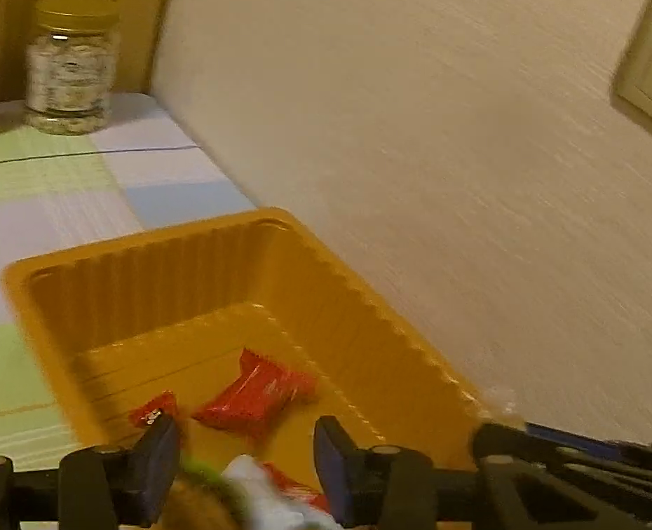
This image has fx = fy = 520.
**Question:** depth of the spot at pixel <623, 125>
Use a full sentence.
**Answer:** Measured from the camera, the spot at pixel <623, 125> is 25.4 cm away.

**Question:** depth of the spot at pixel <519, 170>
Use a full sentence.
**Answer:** Measured from the camera, the spot at pixel <519, 170> is 31.0 cm away.

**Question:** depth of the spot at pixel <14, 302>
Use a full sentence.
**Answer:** Measured from the camera, the spot at pixel <14, 302> is 23.7 cm away.

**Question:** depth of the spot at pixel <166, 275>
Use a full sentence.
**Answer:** Measured from the camera, the spot at pixel <166, 275> is 32.9 cm away.

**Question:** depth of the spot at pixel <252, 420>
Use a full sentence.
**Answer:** Measured from the camera, the spot at pixel <252, 420> is 28.4 cm away.

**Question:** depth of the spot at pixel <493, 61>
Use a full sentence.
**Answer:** Measured from the camera, the spot at pixel <493, 61> is 30.7 cm away.

